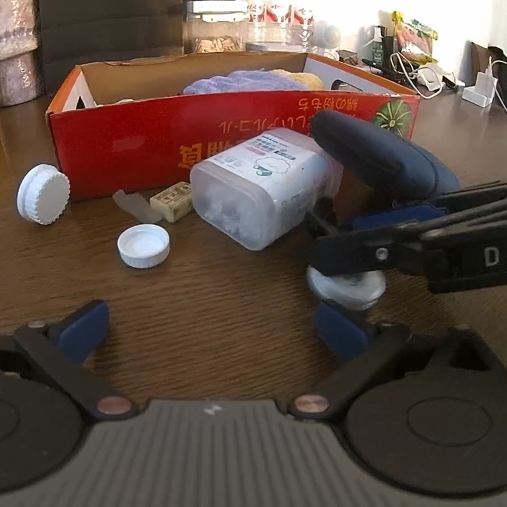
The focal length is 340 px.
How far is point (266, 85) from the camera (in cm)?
31.8
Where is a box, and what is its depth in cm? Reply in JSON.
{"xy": [217, 139], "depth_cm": 24.1}
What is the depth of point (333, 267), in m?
0.14
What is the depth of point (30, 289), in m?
0.17
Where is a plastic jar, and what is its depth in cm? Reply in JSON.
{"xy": [262, 194], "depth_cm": 17.4}
